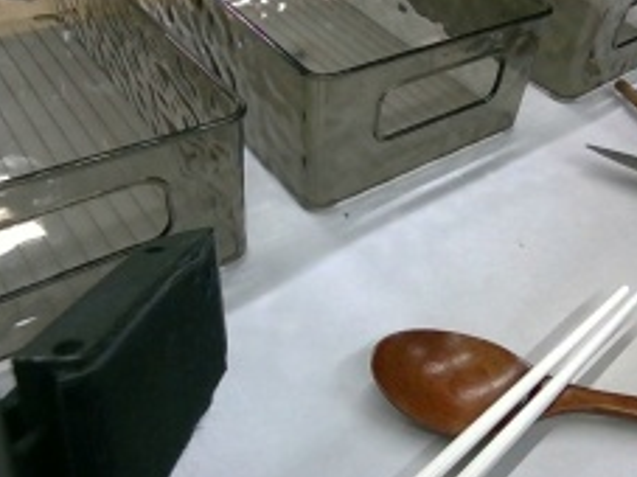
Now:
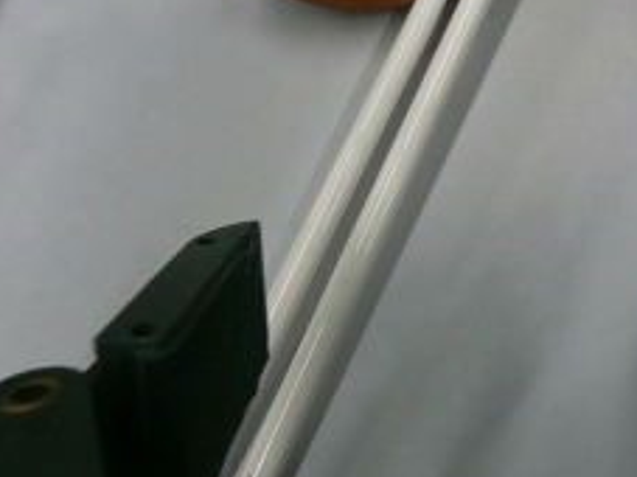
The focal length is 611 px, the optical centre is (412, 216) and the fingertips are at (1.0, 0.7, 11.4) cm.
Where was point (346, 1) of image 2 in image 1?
[417, 416]
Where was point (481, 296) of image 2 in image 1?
out of view
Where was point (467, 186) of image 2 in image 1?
out of view
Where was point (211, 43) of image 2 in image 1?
[320, 403]
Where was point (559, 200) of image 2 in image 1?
out of view
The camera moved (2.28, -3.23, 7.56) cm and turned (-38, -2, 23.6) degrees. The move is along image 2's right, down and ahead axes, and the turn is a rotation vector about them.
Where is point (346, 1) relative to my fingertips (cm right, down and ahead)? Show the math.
Same point in image 1: (417, 416)
Lens distortion: small
With the camera's turn undone = (417, 416) rotated by (38, 2, -23.6) degrees = (433, -17)
Shift in x = 433 − 346 = 87 px
Pixels from centre = 433 − 412 = 21 px
Depth = (focal length × move right − pixels from centre × move ahead) / shift = (611 × 2.28 − 21 × 7.56) / 87 = (1393.08 − 158.76) / 87 = 1234.32 / 87 = 14.2 cm
Right of the camera = (x − centre x) × depth / focal length = (346 − 412) × 14.2 / 611 = -1.5 cm
Down from the camera = (y − centre y) × depth / focal length = (1 − 216) × 14.2 / 611 = -5.0 cm
From the fingertips = (right, down, depth) − fingertips = (-1.5, -5.0, 14.2) − (1.0, 0.7, 11.4) = (-2.5, -5.7, 2.8) cm
Between the fingers? no
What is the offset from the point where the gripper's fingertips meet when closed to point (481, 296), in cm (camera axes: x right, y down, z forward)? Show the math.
Same point in image 1: out of view, so can't triangulate
Depth by eye ≈ 13.6 cm
Right of the camera = (x − centre x) × depth / focal length = (481 − 412) × 13.6 / 611 = 1.5 cm
Down from the camera = (y − centre y) × depth / focal length = (296 − 216) × 13.6 / 611 = 1.8 cm
From the fingertips = (right, down, depth) − fingertips = (1.5, 1.8, 13.6) − (1.0, 0.7, 11.4) = (0.5, 1.1, 2.2) cm
Between the fingers? no
